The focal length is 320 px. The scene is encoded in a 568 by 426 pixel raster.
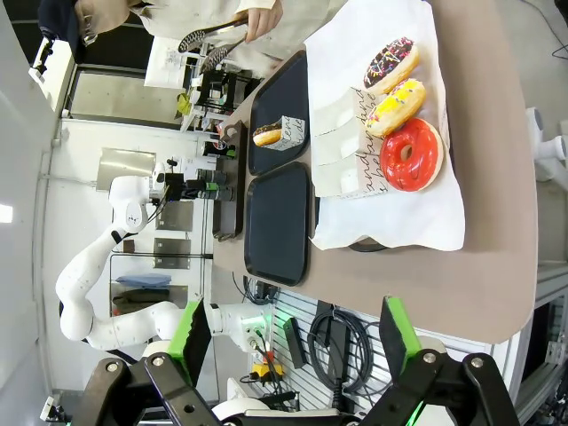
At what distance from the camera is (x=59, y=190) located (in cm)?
352.0

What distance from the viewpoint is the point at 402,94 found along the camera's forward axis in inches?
13.29

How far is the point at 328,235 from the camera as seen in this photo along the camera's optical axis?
1.706ft

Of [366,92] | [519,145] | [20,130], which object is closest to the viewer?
[519,145]

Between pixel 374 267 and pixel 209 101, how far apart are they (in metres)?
2.717

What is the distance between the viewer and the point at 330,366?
2.481 ft

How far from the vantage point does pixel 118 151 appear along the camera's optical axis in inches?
152.53

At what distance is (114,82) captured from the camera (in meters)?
3.834

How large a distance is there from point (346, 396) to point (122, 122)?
14.277ft

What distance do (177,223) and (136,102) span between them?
1.816 meters

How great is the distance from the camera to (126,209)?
2.876 feet

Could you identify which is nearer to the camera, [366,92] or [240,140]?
[366,92]

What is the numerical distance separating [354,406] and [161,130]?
168.06 inches

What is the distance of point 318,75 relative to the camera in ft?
1.851

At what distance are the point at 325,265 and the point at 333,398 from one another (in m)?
0.387

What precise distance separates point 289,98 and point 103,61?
4.452m

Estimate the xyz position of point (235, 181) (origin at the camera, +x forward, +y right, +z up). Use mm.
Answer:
(1064, -164, 127)

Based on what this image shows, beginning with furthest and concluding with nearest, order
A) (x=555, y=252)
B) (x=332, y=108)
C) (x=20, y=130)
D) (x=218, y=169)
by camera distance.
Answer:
(x=20, y=130) → (x=218, y=169) → (x=555, y=252) → (x=332, y=108)

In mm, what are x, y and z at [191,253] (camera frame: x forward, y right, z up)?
(4194, -1258, -459)

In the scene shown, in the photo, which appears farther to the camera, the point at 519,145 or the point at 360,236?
the point at 360,236

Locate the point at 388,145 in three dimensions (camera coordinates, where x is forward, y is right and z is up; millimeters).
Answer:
(392, 133, 94)

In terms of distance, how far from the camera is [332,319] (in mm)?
766

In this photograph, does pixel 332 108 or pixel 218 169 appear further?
pixel 218 169
